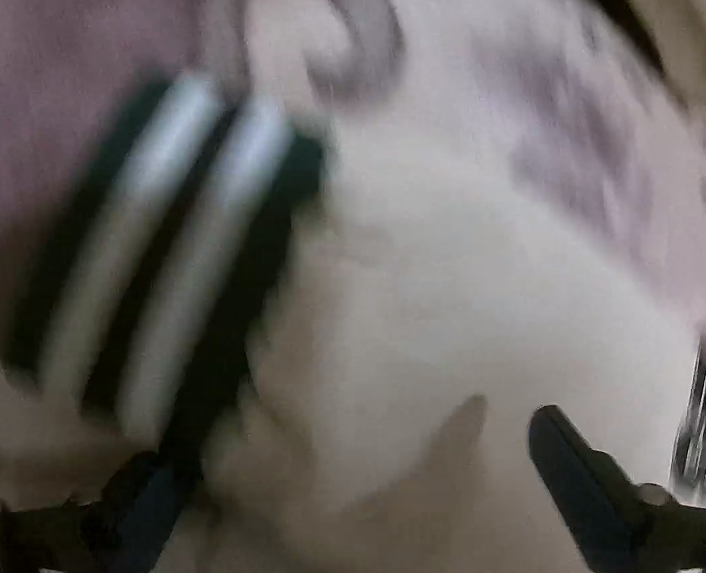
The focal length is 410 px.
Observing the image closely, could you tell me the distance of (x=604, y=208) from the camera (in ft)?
0.626

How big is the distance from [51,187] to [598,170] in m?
0.252

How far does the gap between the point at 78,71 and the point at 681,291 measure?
351 millimetres

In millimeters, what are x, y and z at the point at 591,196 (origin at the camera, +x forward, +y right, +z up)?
(187, 126, 49)

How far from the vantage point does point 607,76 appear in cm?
21.7

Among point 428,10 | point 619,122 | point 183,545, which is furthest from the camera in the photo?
point 619,122

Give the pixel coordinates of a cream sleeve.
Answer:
(433, 273)

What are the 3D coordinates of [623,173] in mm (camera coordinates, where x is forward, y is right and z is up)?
(204, 165, 71)

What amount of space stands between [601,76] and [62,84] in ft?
0.990

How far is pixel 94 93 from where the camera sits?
10.8 centimetres

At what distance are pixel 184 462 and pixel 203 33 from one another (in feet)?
0.482

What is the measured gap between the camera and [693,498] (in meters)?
0.163

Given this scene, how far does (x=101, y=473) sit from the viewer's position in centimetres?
9.4

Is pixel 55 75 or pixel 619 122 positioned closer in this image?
pixel 55 75

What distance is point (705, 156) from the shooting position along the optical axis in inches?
10.48

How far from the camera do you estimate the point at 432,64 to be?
0.521ft

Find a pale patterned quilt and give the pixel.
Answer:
(31, 73)

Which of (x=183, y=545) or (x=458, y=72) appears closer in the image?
(x=183, y=545)

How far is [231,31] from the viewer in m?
0.128
